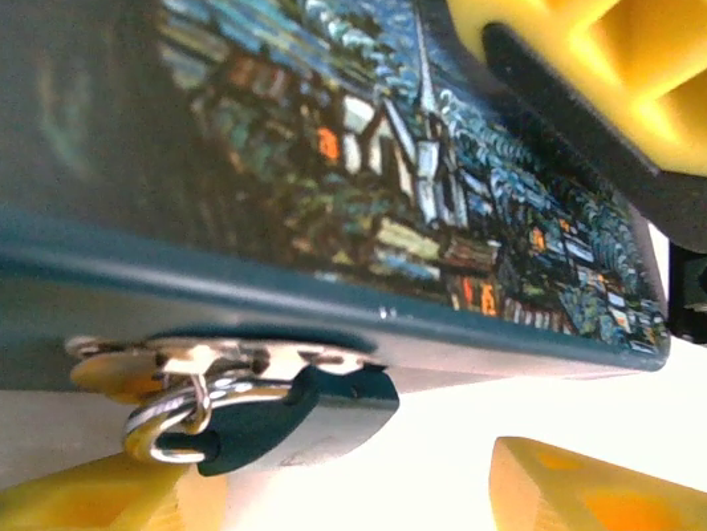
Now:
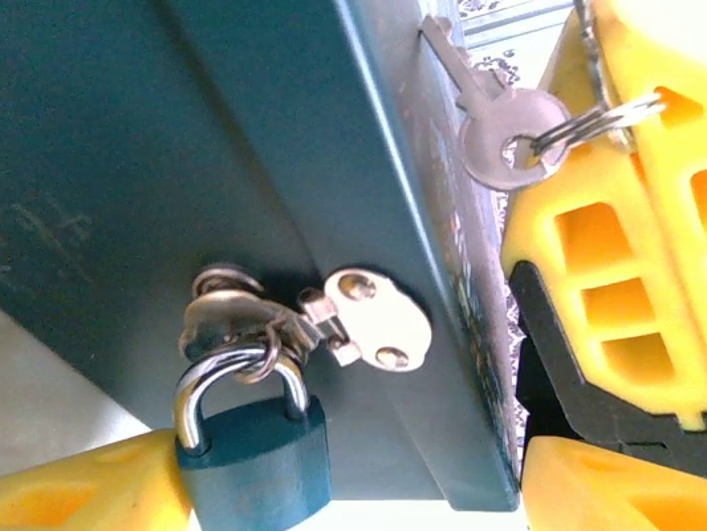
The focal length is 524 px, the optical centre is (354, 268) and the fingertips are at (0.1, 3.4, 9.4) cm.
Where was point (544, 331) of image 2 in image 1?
[565, 116]
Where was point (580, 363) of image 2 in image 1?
[639, 145]
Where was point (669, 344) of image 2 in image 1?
out of view
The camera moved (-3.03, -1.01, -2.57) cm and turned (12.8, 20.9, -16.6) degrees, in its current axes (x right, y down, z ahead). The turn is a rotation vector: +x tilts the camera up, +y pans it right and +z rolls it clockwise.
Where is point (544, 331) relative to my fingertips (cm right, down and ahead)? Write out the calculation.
In image 1: (565, 116)
Lens distortion: small
Without the rotation = (565, 116) rotated by (-12.8, -20.9, 16.6) degrees = (377, 277)
Parallax in x = 377 - 544 = -167 px
Pixels from centre = 377 - 354 = 23 px
Depth = (focal length * move right - pixels from centre * move ahead) / parallax = (524 * (-3.03) - 23 * (-2.57)) / (-167) = (-1587.72 - (-59.11)) / (-167) = -1528.61 / (-167) = 9.2 cm
Right of the camera = (x - centre x) * depth / focal length = (544 - 354) * 9.2 / 524 = 3.3 cm
Down from the camera = (y - centre y) * depth / focal length = (331 - 268) * 9.2 / 524 = 1.1 cm
From the fingertips = (right, down, depth) - fingertips = (3.3, 1.1, 9.2) - (0.1, 3.4, 9.4) = (3.2, -2.3, -0.2) cm
Is that point where the fingertips would close? no
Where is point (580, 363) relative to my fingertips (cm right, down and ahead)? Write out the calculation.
In image 1: (639, 145)
Lens distortion: small
Without the rotation = (639, 145) rotated by (-12.8, -20.9, 16.6) degrees = (428, 321)
Parallax in x = 428 - 580 = -152 px
Pixels from centre = 428 - 354 = 74 px
Depth = (focal length * move right - pixels from centre * move ahead) / parallax = (524 * (-3.03) - 74 * (-2.57)) / (-152) = (-1587.72 - (-190.18)) / (-152) = -1397.54 / (-152) = 9.2 cm
Right of the camera = (x - centre x) * depth / focal length = (580 - 354) * 9.2 / 524 = 4.0 cm
Down from the camera = (y - centre y) * depth / focal length = (363 - 268) * 9.2 / 524 = 1.7 cm
From the fingertips = (right, down, depth) - fingertips = (4.0, 1.7, 9.2) - (0.1, 3.4, 9.4) = (3.9, -1.7, -0.2) cm
Is that point where the fingertips would close? maybe
